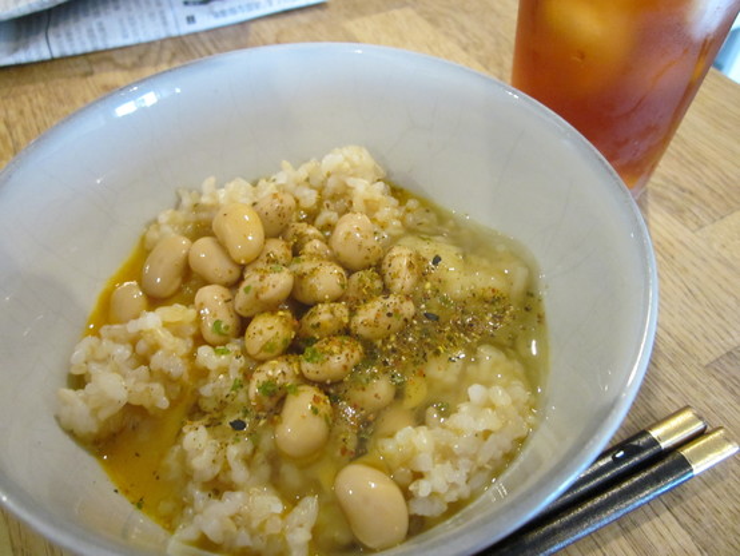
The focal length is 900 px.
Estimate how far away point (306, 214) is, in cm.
25.4
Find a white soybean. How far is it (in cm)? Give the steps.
Location: (372, 505)
Opposite edges: (347, 465), (396, 544)
Apparent span = √((396 - 347)² + (544 - 465)²) = 93 px
Actual span ≈ 1.9 cm
Depth = focal length × actual span / apparent span = 900 × 1.9 / 93 = 18.4 cm
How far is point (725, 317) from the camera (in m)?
0.230
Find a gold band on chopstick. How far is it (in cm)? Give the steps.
Location: (677, 428)
Opposite edges: (653, 437), (701, 419)
Apparent span = √((701 - 653)² + (437 - 419)²) = 51 px
Actual span ≈ 1.1 cm
Depth = focal length × actual span / apparent span = 900 × 1.1 / 51 = 19.4 cm
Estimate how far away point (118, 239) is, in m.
0.240
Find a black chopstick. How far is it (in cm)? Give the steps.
Location: (631, 456)
Opposite edges: (538, 516), (697, 414)
Apparent span = √((697 - 538)² + (516 - 414)²) = 189 px
Actual span ≈ 4.1 cm
Depth = focal length × actual span / apparent span = 900 × 4.1 / 189 = 19.5 cm
